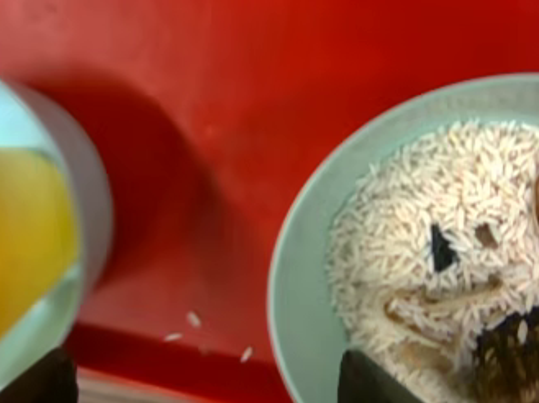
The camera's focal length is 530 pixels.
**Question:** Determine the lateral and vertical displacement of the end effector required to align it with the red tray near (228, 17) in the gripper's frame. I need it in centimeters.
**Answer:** right by 0.7 / up by 4.5

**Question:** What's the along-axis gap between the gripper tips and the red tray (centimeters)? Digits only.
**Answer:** 12.2

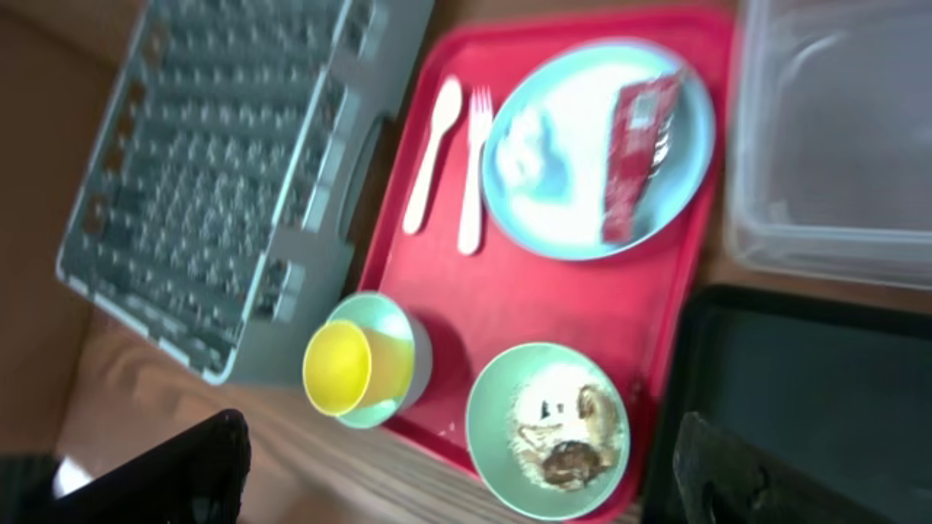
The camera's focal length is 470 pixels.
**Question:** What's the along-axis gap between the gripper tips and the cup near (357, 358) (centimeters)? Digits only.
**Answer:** 26.4

